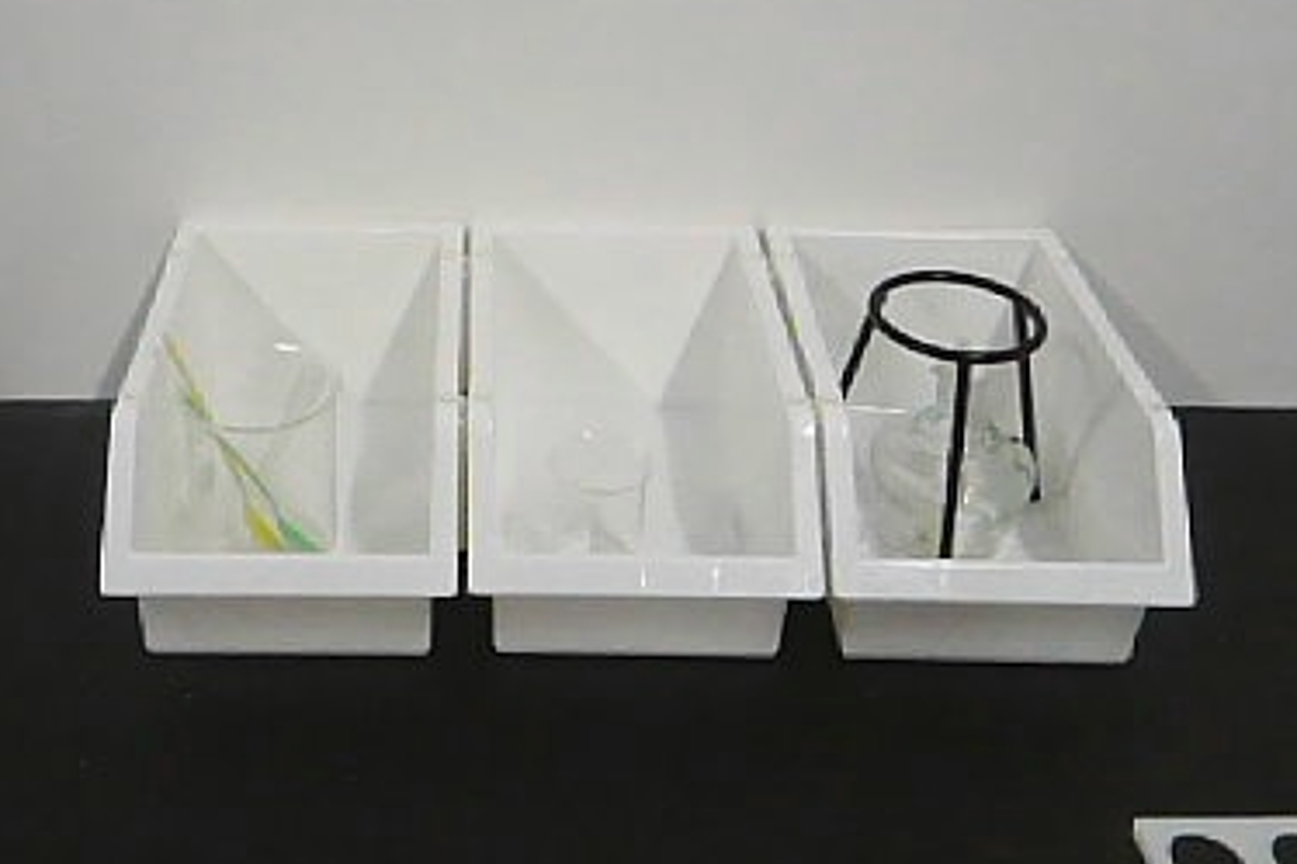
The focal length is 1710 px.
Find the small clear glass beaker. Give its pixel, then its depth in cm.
(594, 494), 86.6 cm
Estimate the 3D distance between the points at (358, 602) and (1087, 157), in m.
0.455
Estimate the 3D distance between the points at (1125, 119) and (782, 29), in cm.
19.5
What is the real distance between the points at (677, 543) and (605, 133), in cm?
21.4
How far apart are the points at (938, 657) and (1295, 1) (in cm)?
38.4
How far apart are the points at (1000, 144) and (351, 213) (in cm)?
34.6
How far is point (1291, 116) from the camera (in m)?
0.896
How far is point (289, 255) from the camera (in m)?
0.918
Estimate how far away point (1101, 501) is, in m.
0.809
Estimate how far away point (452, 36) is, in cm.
87.9
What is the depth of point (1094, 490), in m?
0.817
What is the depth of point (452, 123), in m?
0.902
